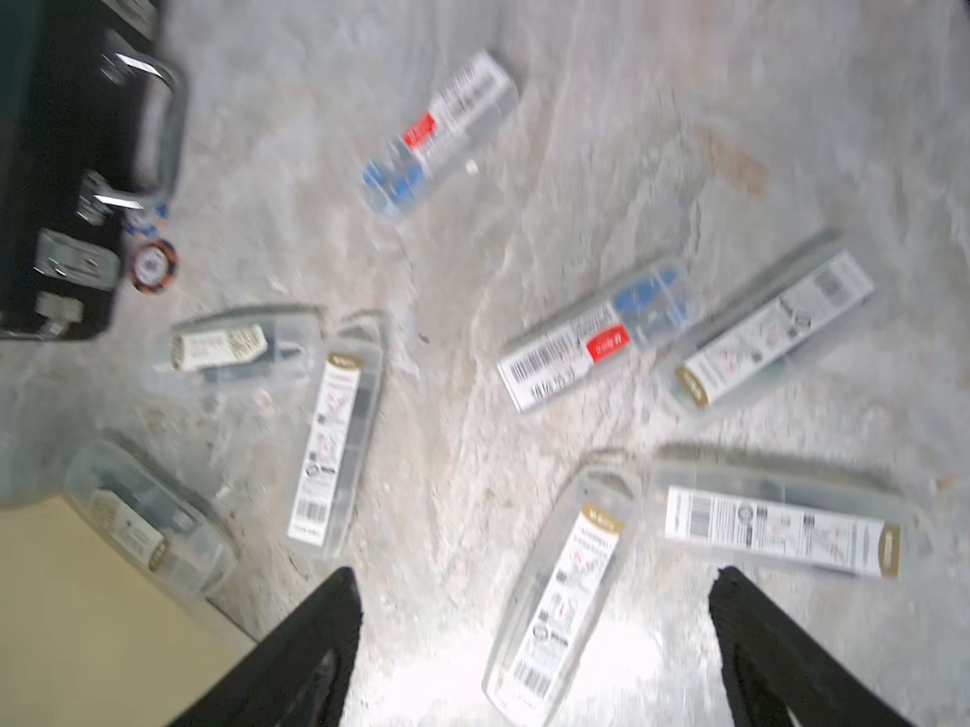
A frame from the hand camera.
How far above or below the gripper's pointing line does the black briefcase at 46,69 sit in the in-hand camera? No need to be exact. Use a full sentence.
To line the gripper up with the black briefcase at 46,69 in its own frame, it must move 129mm up.
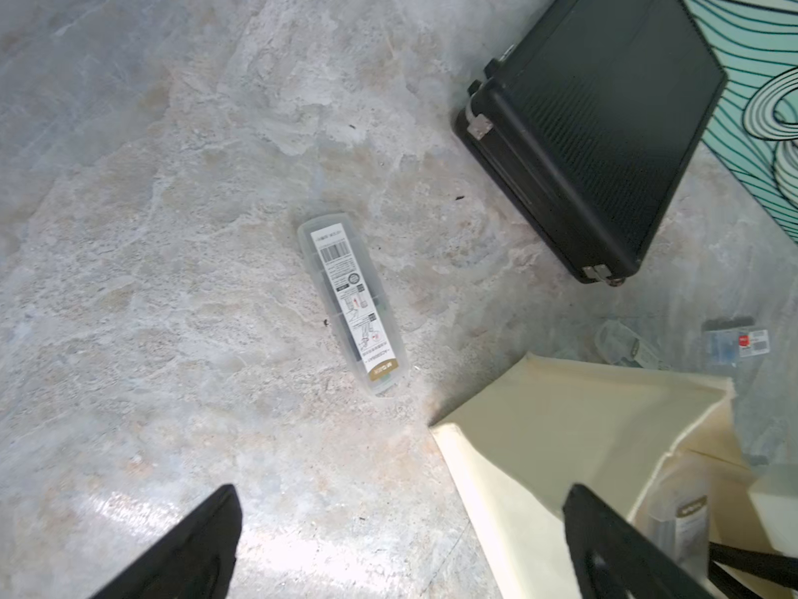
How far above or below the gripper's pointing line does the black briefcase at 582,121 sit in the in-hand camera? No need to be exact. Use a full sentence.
To line the gripper up with the black briefcase at 582,121 in its own frame, it must move 91mm up.
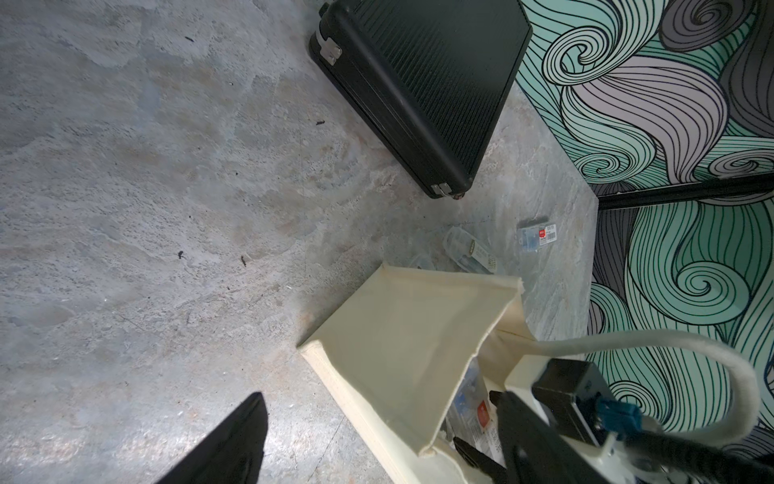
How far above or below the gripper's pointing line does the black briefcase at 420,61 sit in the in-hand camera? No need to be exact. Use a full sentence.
To line the gripper up with the black briefcase at 420,61 in its own frame, it must move 120mm up.
